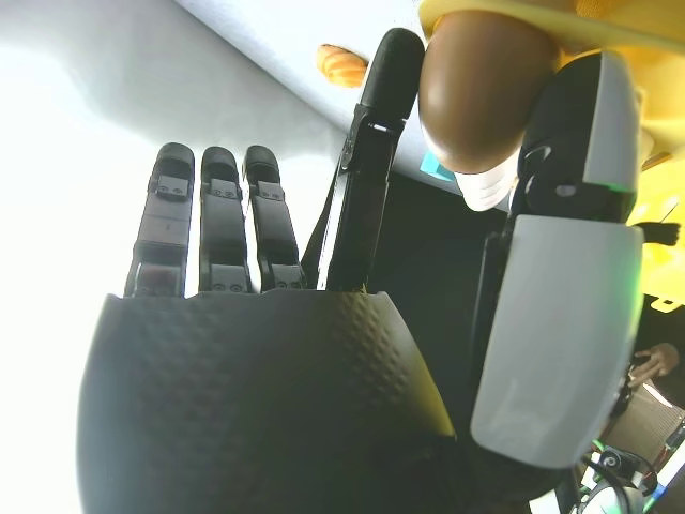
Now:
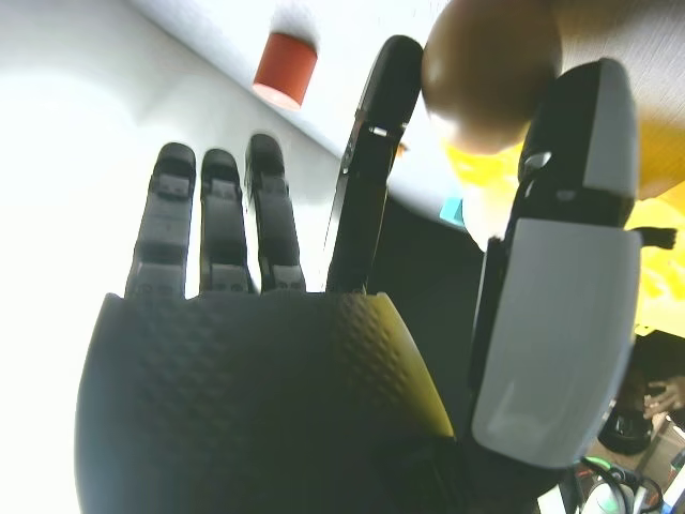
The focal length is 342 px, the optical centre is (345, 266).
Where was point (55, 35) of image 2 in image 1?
out of view
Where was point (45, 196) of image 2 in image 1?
out of view
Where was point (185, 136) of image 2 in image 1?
[70, 52]
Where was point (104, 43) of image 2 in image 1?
out of view
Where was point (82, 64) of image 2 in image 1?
out of view
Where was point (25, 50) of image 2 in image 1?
out of view
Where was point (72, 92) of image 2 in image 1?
out of view
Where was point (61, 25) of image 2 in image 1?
out of view
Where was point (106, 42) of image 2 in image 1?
out of view
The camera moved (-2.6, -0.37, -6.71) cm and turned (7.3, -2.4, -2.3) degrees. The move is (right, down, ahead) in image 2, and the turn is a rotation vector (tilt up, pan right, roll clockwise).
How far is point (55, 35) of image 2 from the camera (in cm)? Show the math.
Same point in image 1: out of view, so can't triangulate
Estimated depth ≈ 24.7 cm
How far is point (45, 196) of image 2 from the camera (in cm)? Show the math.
Same point in image 1: out of view, so can't triangulate
Estimated depth ≈ 26.6 cm
